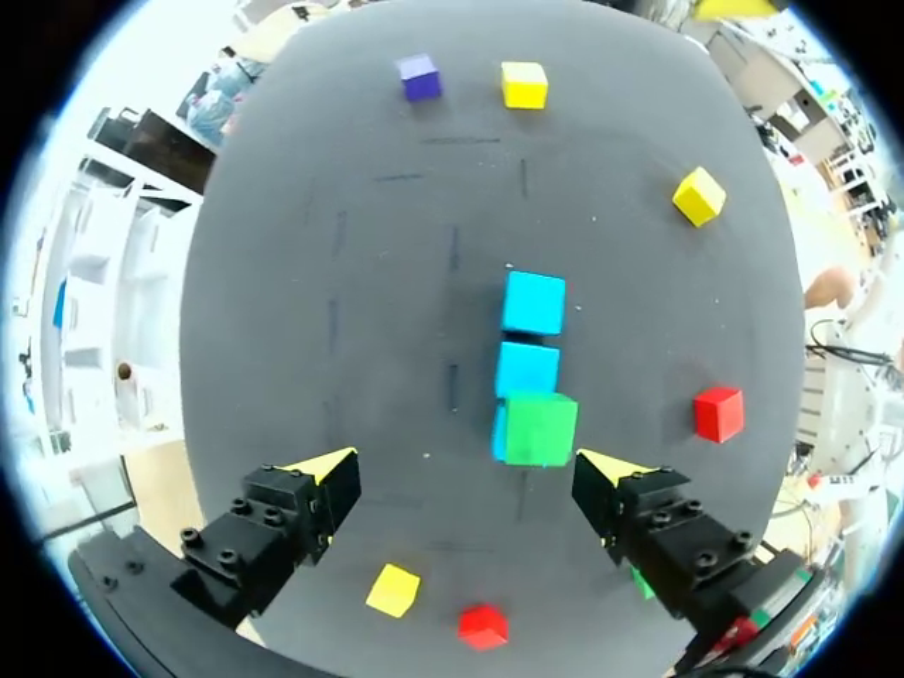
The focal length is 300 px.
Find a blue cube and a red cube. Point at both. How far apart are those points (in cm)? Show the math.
Blue cube: pixel (534, 297), depth ≈ 15.3 cm
Red cube: pixel (716, 406), depth ≈ 14.4 cm
Offset in the image plane ≈ 14.9 cm
Depth offset = 15.3 - 14.4 = 0.9 cm
Total distance = sqrt(offset in the image plane^2 + depth offset^2) = sqrt(14.9^2 + 0.9^2) = 14.9 cm
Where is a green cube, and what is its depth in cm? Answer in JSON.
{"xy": [541, 420], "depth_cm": 12.4}
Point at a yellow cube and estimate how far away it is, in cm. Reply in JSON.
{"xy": [528, 98], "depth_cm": 17.0}
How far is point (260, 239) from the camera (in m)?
0.20
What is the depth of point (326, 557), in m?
0.19
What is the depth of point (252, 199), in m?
0.20
